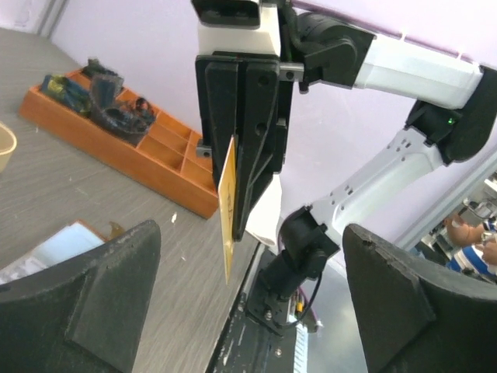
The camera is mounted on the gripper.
Laterally, the card seen at (225, 209) lies away from the gripper tips by 1.6 cm left.
The distance from the camera to the card seen at (225, 209) is 20.4 cm.
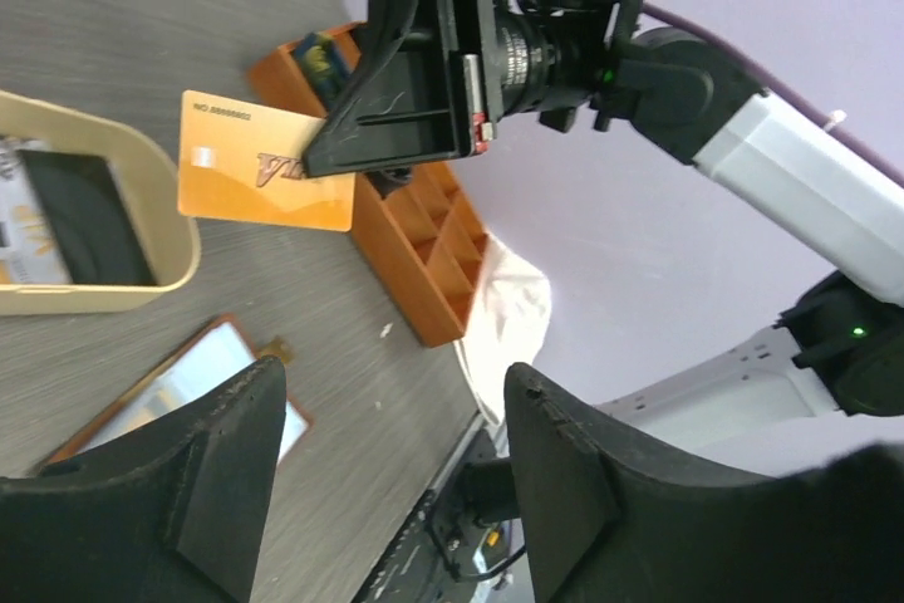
Laterally, the thin orange plastic credit card seen at (244, 182) lies away from the gripper tips by 6.9 cm left.
The distance from the camera to the thin orange plastic credit card seen at (244, 182) is 24.6 cm.
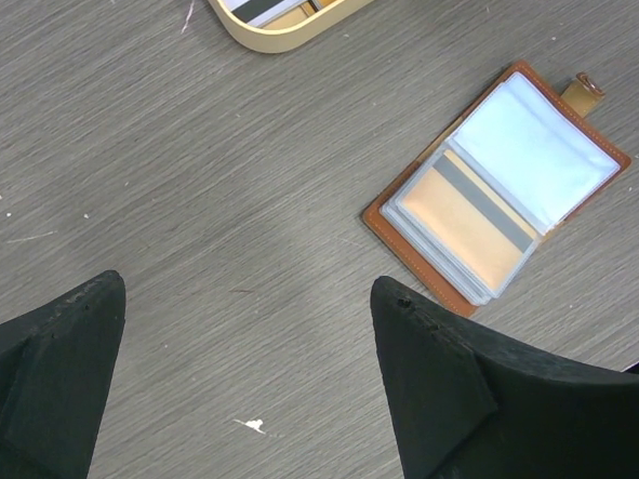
Laterally, the card holder seen at (583, 94) lies away from the gripper tips by 22.9 cm right.
The distance from the camera to the card holder seen at (583, 94) is 31.7 cm.
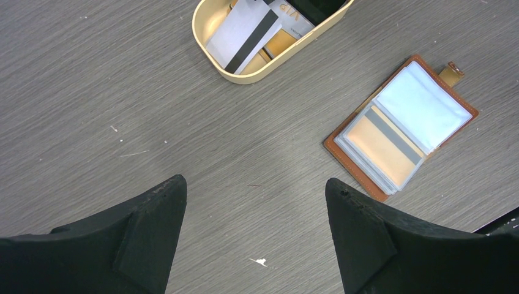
Laterally, the card holder seen at (451, 73) lies away from the gripper tips by 23.2 cm right.
The distance from the camera to the card holder seen at (451, 73) is 31.3 cm.
